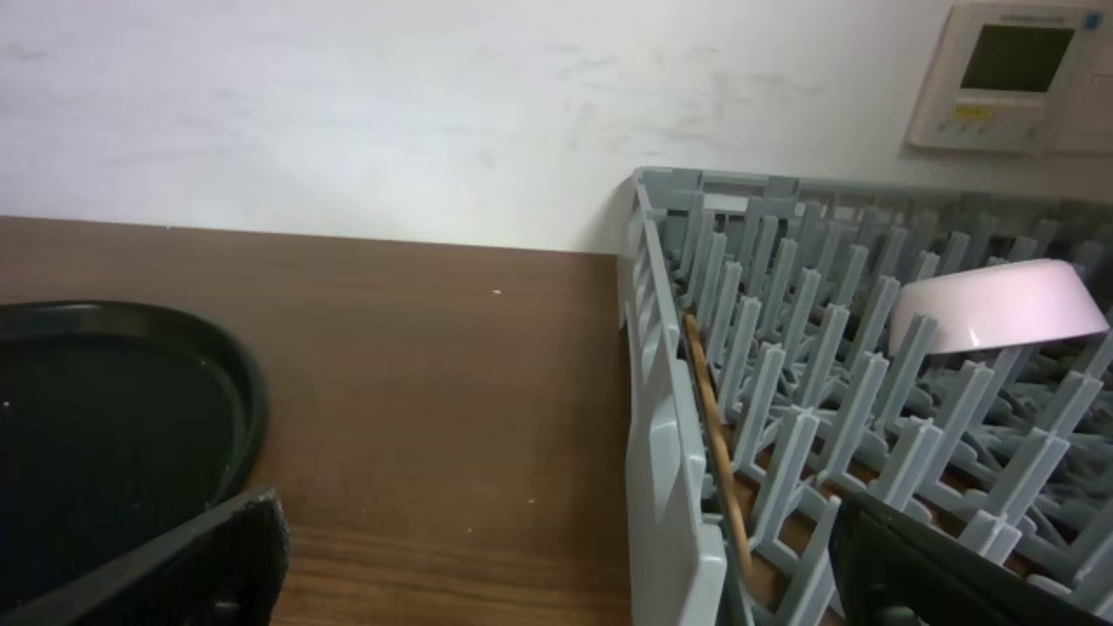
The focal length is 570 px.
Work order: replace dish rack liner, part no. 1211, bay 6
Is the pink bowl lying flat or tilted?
Tilted
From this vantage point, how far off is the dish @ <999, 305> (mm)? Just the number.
332
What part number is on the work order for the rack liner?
1211
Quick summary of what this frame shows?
A brown wood-look surface against a white wall, with a round black tray or plate on the left and a grey pronged rack holding a pink bowl on the right.
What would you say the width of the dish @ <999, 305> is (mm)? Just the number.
49
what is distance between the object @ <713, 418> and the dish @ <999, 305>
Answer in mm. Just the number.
180
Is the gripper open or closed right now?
It's open, with the two jaws well apart.
